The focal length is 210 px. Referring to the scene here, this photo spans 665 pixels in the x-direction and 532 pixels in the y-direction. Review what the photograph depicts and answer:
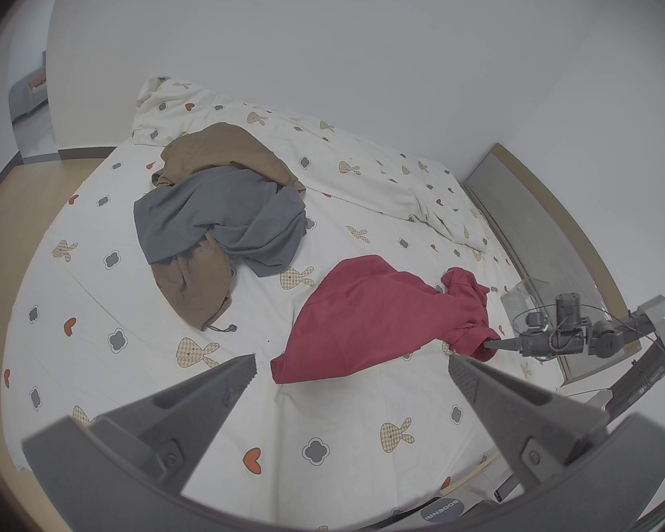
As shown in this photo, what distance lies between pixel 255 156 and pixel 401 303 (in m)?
0.477

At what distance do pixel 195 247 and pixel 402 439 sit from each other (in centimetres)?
55.8

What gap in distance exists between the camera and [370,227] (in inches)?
26.19

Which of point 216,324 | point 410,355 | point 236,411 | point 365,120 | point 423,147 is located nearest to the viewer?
point 236,411

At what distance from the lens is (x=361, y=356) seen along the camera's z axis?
37.5 cm

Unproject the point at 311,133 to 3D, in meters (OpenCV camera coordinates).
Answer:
(-0.097, -0.554, 0.764)

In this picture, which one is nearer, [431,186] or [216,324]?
[216,324]

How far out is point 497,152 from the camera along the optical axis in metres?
1.036

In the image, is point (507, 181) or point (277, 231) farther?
point (507, 181)

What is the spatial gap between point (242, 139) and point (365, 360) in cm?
56.3

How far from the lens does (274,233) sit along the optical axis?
0.402 m

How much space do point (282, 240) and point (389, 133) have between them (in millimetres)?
974

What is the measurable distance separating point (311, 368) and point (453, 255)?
27.45 inches

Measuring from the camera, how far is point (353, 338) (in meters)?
0.389

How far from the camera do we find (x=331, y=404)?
1.122ft

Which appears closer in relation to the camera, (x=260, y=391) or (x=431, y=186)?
(x=260, y=391)

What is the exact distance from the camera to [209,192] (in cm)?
33.9

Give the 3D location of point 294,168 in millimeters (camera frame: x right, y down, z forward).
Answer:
(-141, -349, 695)

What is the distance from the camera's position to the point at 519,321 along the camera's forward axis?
0.608 m

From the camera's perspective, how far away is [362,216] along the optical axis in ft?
2.249

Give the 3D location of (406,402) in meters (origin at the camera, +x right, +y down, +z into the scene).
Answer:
(0.153, 0.297, 0.378)

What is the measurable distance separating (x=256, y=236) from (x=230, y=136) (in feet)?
0.920

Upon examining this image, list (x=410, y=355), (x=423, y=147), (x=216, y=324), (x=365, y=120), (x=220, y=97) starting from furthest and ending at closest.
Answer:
(x=423, y=147) → (x=365, y=120) → (x=220, y=97) → (x=410, y=355) → (x=216, y=324)
